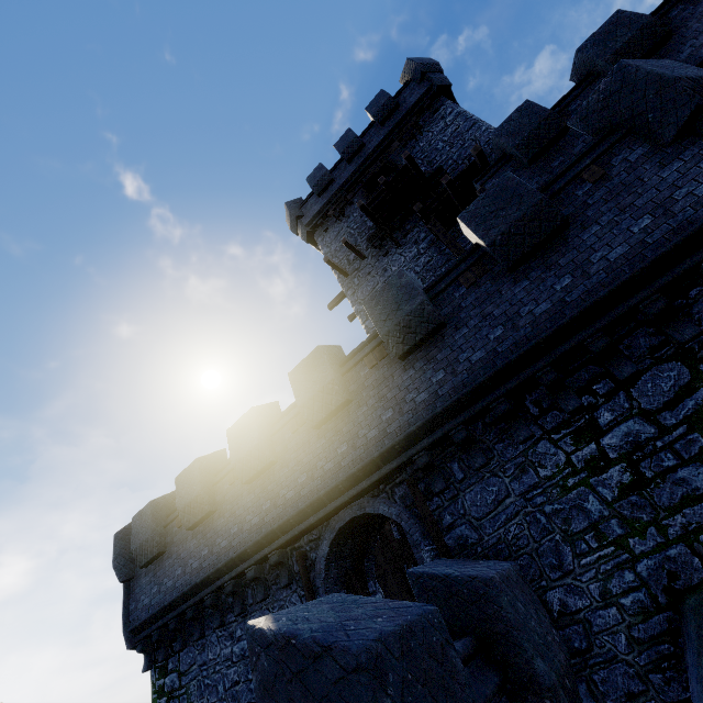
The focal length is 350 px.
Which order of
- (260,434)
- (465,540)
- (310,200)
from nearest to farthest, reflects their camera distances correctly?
(465,540)
(260,434)
(310,200)

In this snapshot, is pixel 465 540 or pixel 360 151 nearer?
pixel 465 540

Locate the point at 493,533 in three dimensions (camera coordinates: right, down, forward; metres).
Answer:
(2.66, 3.40, 6.57)

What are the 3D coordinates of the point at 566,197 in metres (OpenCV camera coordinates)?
(4.35, -3.13, 7.12)

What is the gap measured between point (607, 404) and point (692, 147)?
4.63 metres

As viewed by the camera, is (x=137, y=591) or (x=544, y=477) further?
(x=137, y=591)

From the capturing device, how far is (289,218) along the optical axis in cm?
2192

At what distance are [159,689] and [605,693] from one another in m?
12.5

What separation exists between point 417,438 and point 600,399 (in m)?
3.44

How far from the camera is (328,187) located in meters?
20.7

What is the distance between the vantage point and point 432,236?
15.4 m

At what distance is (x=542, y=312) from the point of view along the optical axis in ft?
22.1

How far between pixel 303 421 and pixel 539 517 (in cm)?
592

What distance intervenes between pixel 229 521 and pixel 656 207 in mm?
12527

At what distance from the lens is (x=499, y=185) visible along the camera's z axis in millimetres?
7566

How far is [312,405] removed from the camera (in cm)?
918

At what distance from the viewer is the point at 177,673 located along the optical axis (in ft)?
34.9

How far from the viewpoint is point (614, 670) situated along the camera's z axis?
16.8 ft

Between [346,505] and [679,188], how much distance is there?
9.02 meters

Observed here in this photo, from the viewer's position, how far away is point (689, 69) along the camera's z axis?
20.9ft

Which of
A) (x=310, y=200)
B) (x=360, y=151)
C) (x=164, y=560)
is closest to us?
(x=164, y=560)

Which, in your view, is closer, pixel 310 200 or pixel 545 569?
pixel 545 569

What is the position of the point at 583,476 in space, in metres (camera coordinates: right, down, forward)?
(3.96, 2.13, 6.00)
